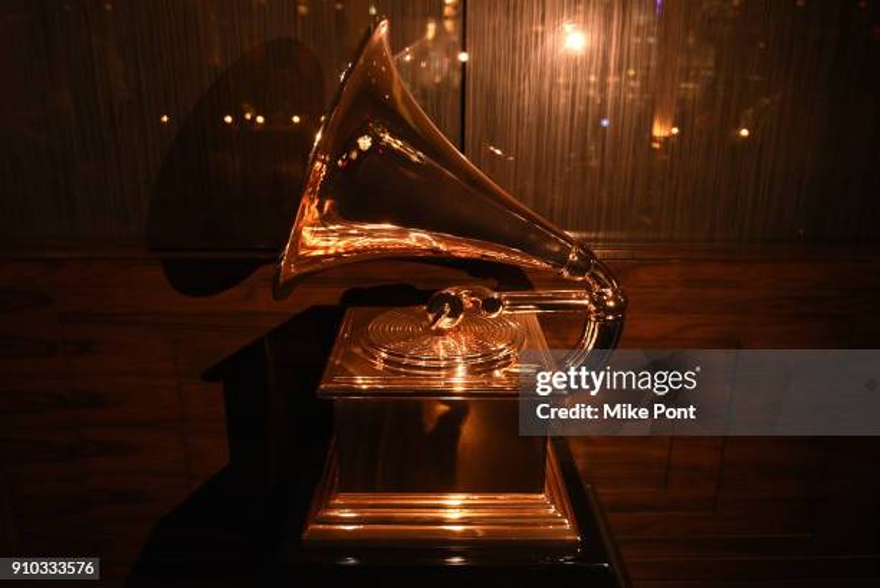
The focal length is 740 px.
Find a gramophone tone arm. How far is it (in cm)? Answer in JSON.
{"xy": [525, 302], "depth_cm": 114.6}
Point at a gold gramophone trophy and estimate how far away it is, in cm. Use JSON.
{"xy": [434, 350], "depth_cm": 108.5}
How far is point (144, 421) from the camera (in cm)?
149.9
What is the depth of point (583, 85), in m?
1.33
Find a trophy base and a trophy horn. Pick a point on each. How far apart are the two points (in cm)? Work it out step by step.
Trophy base: at (443, 518), depth: about 109.2 cm
Trophy horn: at (427, 204), depth: about 106.8 cm
Gap across the image: about 45.9 cm
Depth gap = 109.2 - 106.8 = 2.4 cm
Distance = sqrt(gap across the image^2 + depth gap^2) = sqrt(45.9^2 + 2.4^2) = 46.0 cm
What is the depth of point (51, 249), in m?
1.38
